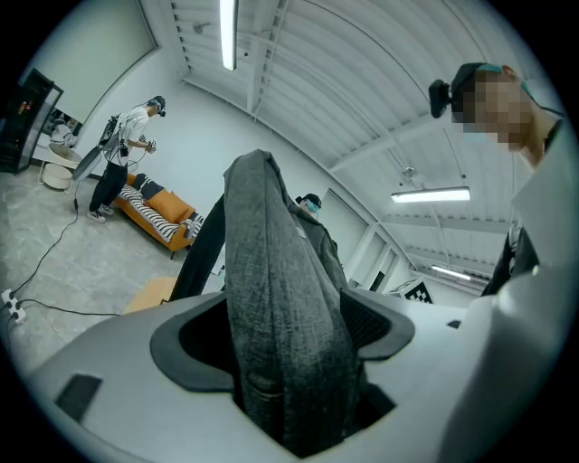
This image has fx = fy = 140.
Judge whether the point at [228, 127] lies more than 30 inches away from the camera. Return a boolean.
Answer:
true
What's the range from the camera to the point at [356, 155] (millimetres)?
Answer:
1745 millimetres
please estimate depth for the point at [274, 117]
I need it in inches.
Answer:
77.8 inches
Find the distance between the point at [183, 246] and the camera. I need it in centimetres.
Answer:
160.9 centimetres
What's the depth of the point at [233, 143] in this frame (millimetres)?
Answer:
1995 millimetres
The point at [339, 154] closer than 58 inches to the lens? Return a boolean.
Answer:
false
